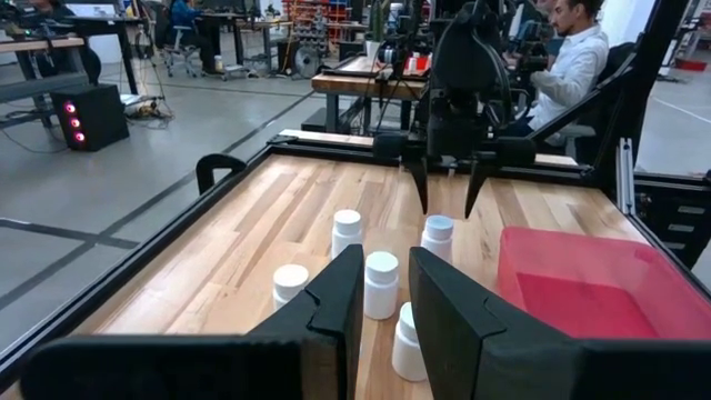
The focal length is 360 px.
Fingertips to the carried bottle at column 347, row 233: how far? Tell me briefly.

The gap is 36cm.

What is the forward (approach-axis) distance from the jaw tips to the white bottle at column 381, row 261? Tell me briefly.

25cm more.

